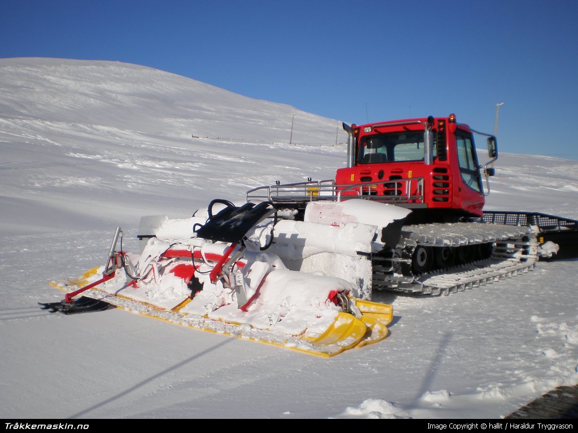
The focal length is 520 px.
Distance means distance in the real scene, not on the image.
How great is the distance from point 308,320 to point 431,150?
3963 mm

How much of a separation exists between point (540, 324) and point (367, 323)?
5.49 ft

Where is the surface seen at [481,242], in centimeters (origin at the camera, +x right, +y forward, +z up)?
(247, 665, -33)

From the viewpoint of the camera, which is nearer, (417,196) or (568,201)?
(417,196)

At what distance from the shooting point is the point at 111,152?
2814 cm

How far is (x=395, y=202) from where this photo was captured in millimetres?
6828

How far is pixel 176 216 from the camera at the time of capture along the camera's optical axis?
13.5m

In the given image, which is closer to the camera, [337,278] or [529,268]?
[337,278]

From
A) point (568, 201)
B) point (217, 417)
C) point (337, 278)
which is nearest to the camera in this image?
point (217, 417)

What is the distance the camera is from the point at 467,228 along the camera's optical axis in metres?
7.18

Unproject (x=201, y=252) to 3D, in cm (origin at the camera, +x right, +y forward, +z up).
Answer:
(-95, 563, -40)

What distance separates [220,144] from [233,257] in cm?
3753

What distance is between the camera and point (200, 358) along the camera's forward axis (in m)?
3.98

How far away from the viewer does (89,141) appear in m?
32.2

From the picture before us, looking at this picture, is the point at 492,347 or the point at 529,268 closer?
the point at 492,347

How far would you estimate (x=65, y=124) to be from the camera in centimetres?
3784

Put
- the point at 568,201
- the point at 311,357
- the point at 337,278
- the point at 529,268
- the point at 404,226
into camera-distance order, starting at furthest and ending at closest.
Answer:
1. the point at 568,201
2. the point at 529,268
3. the point at 404,226
4. the point at 337,278
5. the point at 311,357

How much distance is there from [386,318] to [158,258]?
2.76 meters

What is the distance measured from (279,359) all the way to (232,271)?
3.89 feet

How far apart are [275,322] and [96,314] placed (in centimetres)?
200

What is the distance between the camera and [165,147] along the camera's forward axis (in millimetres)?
34406

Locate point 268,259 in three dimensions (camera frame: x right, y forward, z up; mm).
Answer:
(-209, 5398, -450)

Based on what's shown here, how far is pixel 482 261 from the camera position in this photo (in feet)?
27.2
